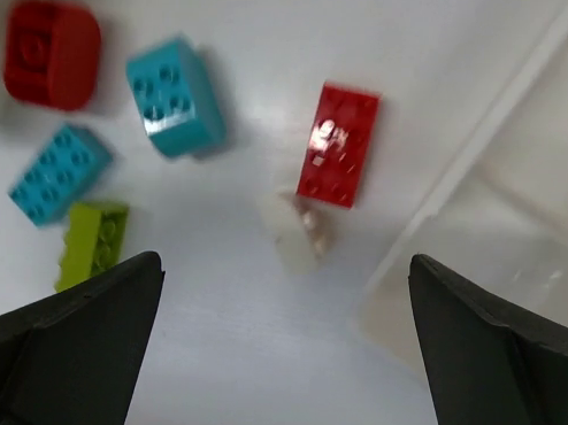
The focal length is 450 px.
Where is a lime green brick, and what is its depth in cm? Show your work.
Location: (92, 239)
Edges: (64, 243), (118, 253)
Size in the image = √((118 - 64)² + (253 - 243)²) = 55 px
Actual size ≈ 3.3 cm
Depth = focal length × actual size / size in the image = 450 × 3.3 / 55 = 27.0 cm
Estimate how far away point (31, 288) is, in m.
0.313
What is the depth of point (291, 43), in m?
0.260
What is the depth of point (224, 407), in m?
0.295
